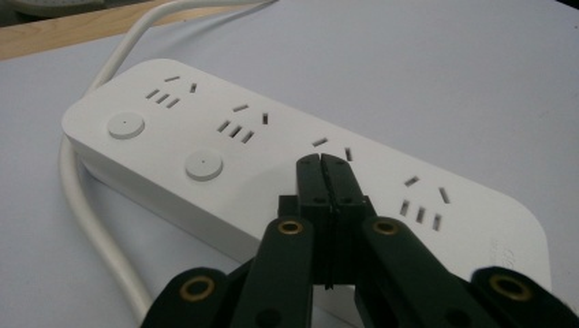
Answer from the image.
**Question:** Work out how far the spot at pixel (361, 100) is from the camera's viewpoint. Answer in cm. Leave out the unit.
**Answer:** 19.8

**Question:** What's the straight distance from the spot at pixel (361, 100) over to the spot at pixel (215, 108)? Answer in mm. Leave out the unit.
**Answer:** 103

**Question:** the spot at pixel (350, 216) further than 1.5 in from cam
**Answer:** Yes.

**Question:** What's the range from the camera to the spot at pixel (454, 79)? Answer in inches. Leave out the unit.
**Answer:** 8.7

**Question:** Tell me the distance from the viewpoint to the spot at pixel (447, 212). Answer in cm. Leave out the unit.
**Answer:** 11.4

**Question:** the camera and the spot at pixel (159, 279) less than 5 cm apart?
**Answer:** No.

